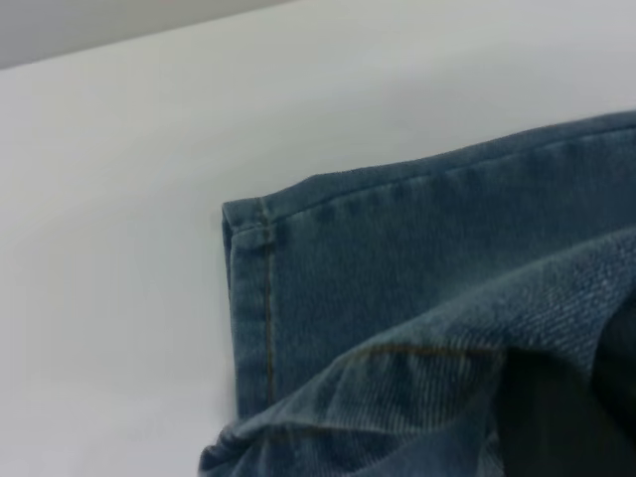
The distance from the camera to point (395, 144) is 30 centimetres.
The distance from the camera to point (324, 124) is 31 centimetres.
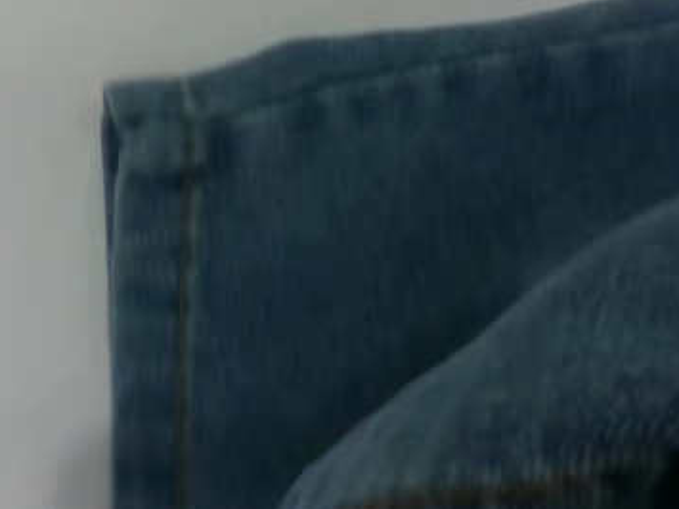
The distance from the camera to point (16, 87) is 28 centimetres.
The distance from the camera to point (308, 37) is 29 centimetres.
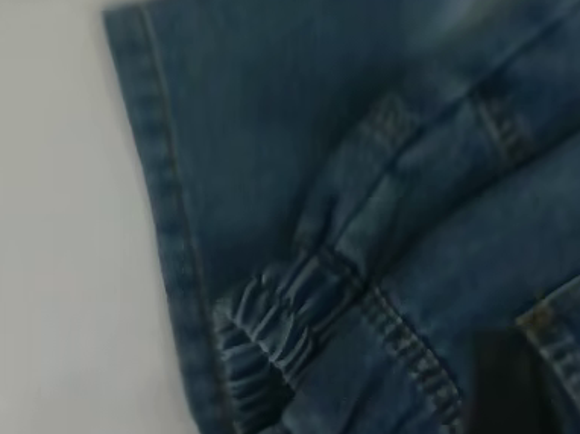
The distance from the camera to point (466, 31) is 36 centimetres.
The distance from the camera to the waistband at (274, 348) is 36 centimetres.
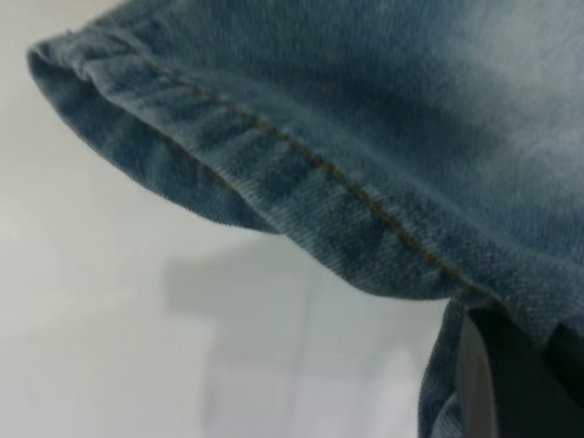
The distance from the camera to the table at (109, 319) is 25 centimetres.
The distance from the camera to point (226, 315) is 25 centimetres.
